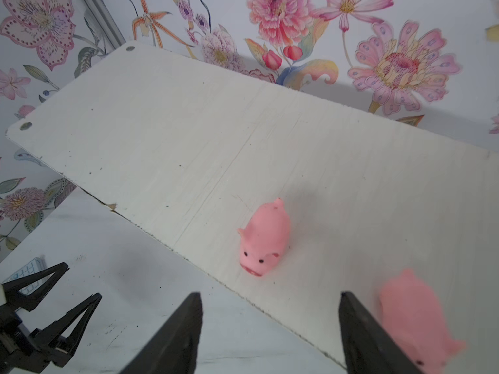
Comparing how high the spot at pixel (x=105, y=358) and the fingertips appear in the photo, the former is lower.
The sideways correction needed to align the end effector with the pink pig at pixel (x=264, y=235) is 4 mm left.
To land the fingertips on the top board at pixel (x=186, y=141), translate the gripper 87 mm left, 21 mm up and 154 mm forward.
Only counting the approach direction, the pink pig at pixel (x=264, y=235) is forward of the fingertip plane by 50 mm.
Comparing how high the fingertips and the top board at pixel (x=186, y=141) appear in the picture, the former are lower.
